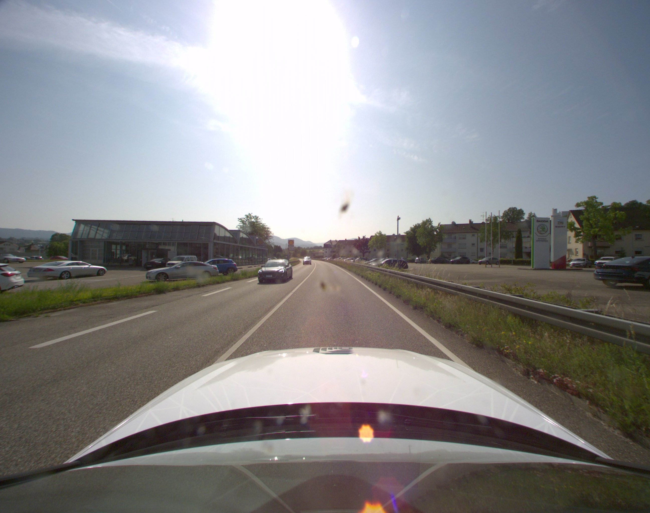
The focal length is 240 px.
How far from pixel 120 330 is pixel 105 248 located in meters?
40.5

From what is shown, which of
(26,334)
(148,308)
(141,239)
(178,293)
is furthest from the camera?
(141,239)

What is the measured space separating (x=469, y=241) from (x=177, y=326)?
3114 inches

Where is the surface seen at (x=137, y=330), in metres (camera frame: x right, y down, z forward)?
(-4.35, 1.70, 5.51)

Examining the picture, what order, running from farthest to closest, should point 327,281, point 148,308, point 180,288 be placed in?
point 327,281
point 180,288
point 148,308

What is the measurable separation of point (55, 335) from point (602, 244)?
236 ft

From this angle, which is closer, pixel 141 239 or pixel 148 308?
pixel 148 308

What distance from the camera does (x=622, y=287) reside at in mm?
11739

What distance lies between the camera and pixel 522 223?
68.6 metres

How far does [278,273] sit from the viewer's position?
1628 cm

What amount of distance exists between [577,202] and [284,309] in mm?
56008

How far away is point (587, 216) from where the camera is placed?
39.4 m

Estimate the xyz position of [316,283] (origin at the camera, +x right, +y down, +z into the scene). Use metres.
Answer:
(-0.80, 1.71, 15.00)

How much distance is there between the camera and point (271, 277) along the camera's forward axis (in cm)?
1638

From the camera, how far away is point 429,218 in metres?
65.9

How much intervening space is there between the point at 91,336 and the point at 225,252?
119 ft

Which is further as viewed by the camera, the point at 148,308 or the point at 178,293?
the point at 178,293

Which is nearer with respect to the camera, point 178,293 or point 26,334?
point 26,334

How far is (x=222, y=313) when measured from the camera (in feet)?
23.4

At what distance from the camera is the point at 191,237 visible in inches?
1395

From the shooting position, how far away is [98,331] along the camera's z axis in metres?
5.51

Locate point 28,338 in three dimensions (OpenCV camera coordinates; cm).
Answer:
(-642, 176, 519)

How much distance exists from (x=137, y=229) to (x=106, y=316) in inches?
1447
